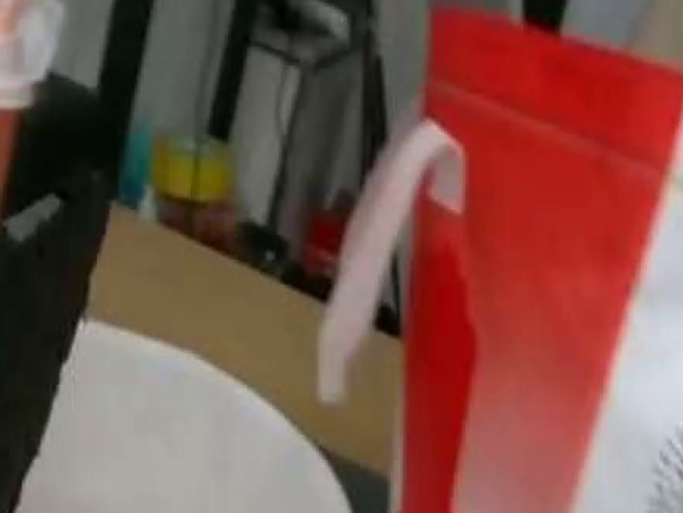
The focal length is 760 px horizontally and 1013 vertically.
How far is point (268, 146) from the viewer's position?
184.5cm

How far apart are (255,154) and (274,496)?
148.7 cm

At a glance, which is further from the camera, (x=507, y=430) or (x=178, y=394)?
(x=178, y=394)

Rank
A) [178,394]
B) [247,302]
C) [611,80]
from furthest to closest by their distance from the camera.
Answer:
[247,302], [178,394], [611,80]

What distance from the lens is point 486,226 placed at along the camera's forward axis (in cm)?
24.5

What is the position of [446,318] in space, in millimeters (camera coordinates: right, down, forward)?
(36, 16, 263)

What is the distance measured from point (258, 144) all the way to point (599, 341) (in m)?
1.649

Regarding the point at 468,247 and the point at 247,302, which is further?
the point at 247,302

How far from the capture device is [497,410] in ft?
0.829

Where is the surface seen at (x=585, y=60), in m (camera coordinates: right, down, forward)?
(0.071, -0.043, 0.216)

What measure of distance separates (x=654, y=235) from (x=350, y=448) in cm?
42.3

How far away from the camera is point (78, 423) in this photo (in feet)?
1.349

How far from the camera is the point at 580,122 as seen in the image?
0.220m

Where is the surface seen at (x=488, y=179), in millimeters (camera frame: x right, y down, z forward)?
(47, -19, 243)

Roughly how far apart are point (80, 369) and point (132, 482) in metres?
0.053

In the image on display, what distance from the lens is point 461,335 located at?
10.17 inches

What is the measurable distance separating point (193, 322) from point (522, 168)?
0.482m

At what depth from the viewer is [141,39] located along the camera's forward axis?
99.2 centimetres

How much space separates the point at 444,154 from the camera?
25.5cm

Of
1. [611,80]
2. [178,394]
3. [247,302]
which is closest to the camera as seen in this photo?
[611,80]

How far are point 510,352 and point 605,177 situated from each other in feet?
0.176

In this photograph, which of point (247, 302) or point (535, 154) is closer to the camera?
point (535, 154)

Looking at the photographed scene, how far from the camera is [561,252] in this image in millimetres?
231
